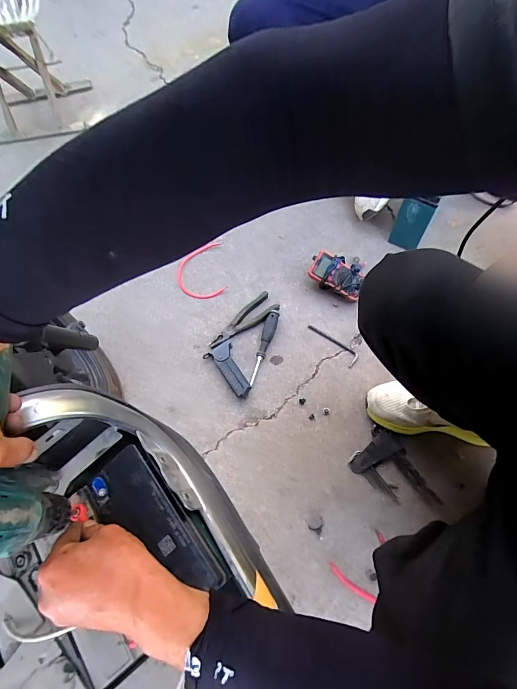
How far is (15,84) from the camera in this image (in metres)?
1.034

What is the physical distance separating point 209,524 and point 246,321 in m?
0.505

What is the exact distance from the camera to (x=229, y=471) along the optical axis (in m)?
0.699

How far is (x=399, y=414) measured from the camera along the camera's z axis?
0.670 metres

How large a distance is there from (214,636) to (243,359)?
58.9 centimetres

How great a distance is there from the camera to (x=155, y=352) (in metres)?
0.825

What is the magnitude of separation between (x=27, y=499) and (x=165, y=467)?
0.147 m

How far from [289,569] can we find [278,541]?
0.049 meters

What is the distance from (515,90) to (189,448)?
482 millimetres

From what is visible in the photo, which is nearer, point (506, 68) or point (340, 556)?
point (506, 68)

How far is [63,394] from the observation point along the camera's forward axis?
0.352 m

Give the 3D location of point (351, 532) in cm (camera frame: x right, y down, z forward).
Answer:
(17.2, 34.6, 63.9)

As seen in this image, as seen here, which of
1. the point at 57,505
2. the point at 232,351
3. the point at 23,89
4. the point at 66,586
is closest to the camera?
the point at 66,586

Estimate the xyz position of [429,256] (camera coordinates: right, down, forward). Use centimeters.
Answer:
(18.1, -9.3, 37.3)

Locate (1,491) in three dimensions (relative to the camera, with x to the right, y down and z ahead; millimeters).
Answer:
(-188, 107, 252)

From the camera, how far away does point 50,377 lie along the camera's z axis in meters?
0.448

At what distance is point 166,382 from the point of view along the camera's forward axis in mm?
796

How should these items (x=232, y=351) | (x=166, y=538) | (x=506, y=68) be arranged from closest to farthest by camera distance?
(x=506, y=68)
(x=166, y=538)
(x=232, y=351)

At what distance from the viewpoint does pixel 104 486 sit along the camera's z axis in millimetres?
394

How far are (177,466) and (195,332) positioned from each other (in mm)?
463

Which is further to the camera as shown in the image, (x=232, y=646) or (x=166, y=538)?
(x=166, y=538)

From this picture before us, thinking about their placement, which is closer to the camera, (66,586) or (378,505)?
(66,586)

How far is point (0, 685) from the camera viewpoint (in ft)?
1.093
